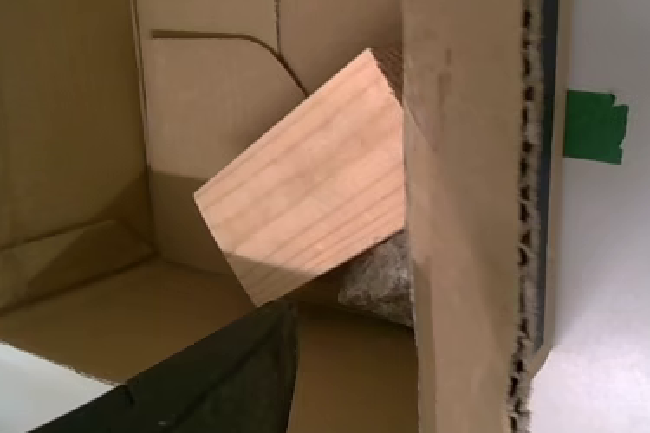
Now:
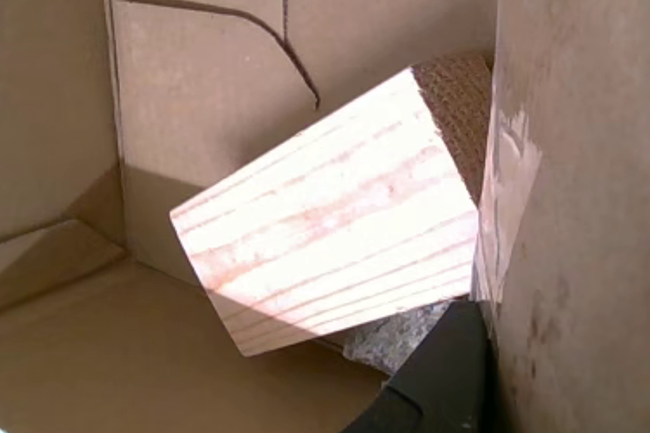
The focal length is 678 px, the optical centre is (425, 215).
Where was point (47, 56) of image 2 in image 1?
[91, 83]
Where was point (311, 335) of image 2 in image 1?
[310, 277]
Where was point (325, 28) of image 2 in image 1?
[309, 41]
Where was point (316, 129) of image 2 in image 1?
[305, 104]
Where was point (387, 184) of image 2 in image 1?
[359, 139]
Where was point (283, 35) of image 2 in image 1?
[277, 49]
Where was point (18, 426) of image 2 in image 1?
[78, 366]
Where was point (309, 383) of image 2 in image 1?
[311, 330]
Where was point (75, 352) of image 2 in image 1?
[118, 319]
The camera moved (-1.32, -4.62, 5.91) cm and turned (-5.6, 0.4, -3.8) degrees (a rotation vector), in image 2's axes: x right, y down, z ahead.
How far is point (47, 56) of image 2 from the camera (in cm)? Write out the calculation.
In image 1: (91, 83)
Lens distortion: small
With the camera's turn undone = (91, 83) rotated by (5.6, -0.4, 3.8) degrees = (88, -11)
Shift in y = -11 − 56 = -67 px
Pixels from centre = -11 − 215 = -226 px
Depth = (focal length × move down − pixels from centre × move ahead) / shift = (678 × (-4.62) − (-226) × 5.91) / (-67) = (-3132.36 − (-1335.66)) / (-67) = -1796.7 / (-67) = 26.8 cm
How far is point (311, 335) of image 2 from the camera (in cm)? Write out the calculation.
In image 1: (310, 277)
Lens distortion: small
With the camera's turn undone = (310, 277) rotated by (5.6, -0.4, 3.8) degrees = (304, 203)
Shift in y = 203 − 335 = -132 px
Pixels from centre = 203 − 215 = -12 px
Depth = (focal length × move down − pixels from centre × move ahead) / shift = (678 × (-4.62) − (-12) × 5.91) / (-132) = (-3132.36 − (-70.92)) / (-132) = -3061.44 / (-132) = 23.2 cm
